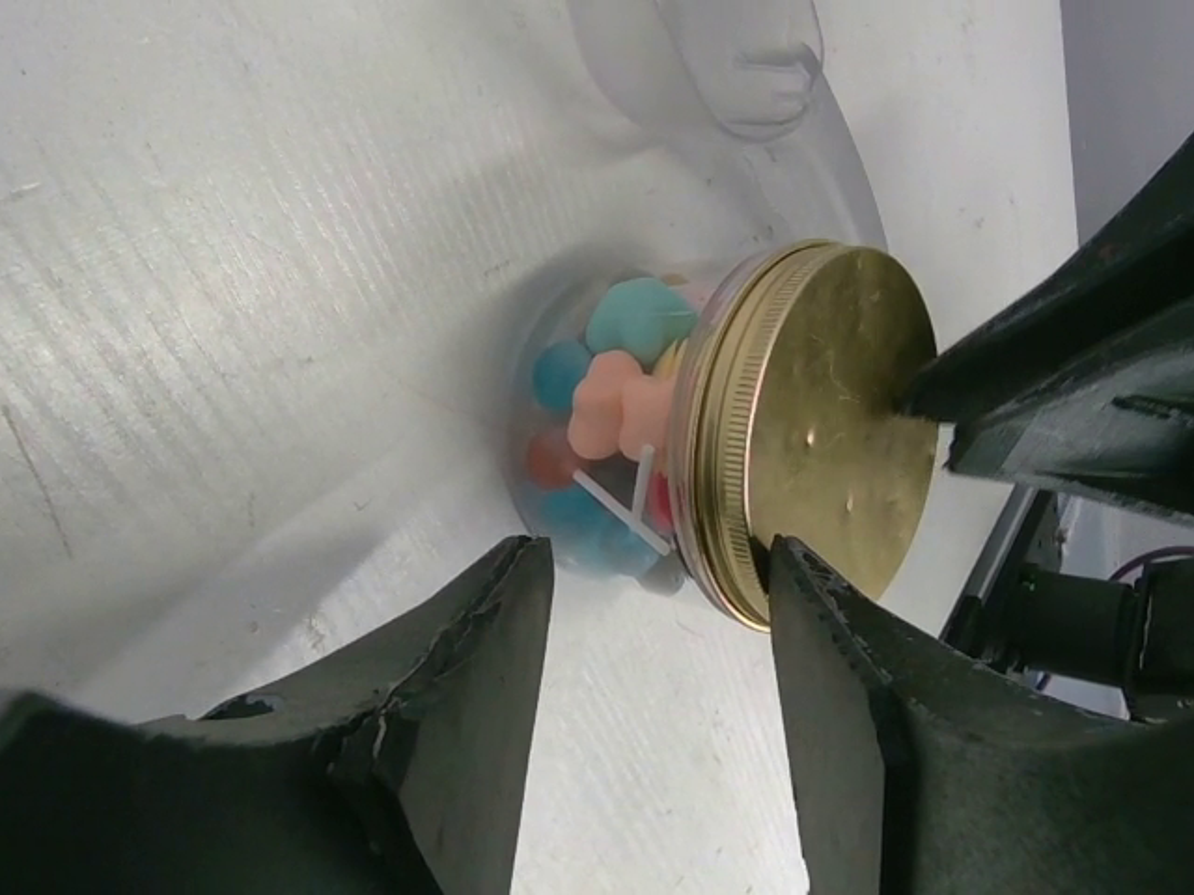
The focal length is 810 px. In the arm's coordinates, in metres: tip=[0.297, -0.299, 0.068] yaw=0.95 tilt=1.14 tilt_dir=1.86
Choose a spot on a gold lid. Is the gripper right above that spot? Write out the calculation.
Gold lid: pixel (808, 457)
Going straight down, the gripper lands at: (476, 524)
Gap right in the image: about 0.024 m
Gap up in the image: about 0.016 m
Image right, in the arm's axes = (cos(yaw), sin(yaw)) = (cos(0.95), sin(0.95)) = (0.582, 0.813)
Image up, in the arm's axes = (-sin(yaw), cos(yaw)) = (-0.813, 0.582)
Move = gap right * image right + gap up * image up = 0.024 * (0.582, 0.813) + 0.016 * (-0.813, 0.582) = (0.001, 0.029) m
Goal = tip + move = (0.297, -0.299) + (0.001, 0.029) = (0.298, -0.270) m
Length of the move = sqrt(0.001^2 + 0.029^2) = 0.029 m
Lined up (within 0.02 m)? 0.029 >= 0.02, so no
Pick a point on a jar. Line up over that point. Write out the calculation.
Jar: pixel (709, 433)
Going straight down, the gripper lands at: (476, 524)
Gap right in the image: about 0.004 m
Gap up in the image: about 0.022 m
Image right, in the arm's axes = (cos(yaw), sin(yaw)) = (cos(0.95), sin(0.95)) = (0.582, 0.813)
Image up, in the arm's axes = (-sin(yaw), cos(yaw)) = (-0.813, 0.582)
Move = gap right * image right + gap up * image up = 0.004 * (0.582, 0.813) + 0.022 * (-0.813, 0.582) = (-0.016, 0.016) m
Goal = tip + move = (0.297, -0.299) + (-0.016, 0.016) = (0.281, -0.283) m
Length of the move = sqrt((-0.016)^2 + 0.016^2) = 0.023 m
Lined up already (within 0.02 m)? 0.023 >= 0.02, so no
